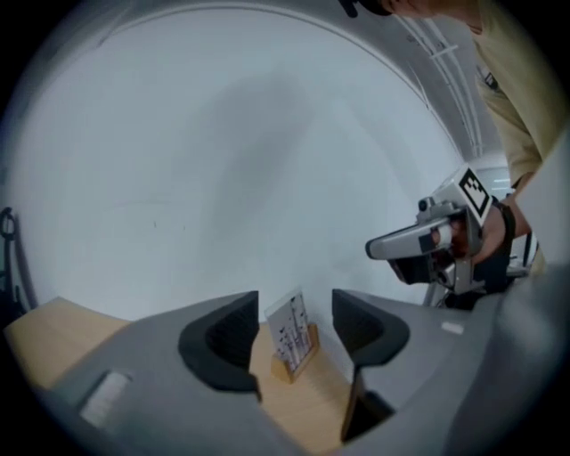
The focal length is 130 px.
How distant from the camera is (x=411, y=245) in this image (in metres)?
0.107

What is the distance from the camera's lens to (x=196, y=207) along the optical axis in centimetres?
28.8

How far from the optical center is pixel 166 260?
0.865 ft

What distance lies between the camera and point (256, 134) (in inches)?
13.45

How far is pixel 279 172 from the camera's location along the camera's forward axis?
1.177ft

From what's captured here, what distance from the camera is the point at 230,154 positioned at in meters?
0.317

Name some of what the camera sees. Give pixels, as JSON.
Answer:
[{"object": "card stand", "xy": [294, 337]}]

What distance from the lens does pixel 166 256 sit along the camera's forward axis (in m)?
0.264

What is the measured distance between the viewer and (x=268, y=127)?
354 mm
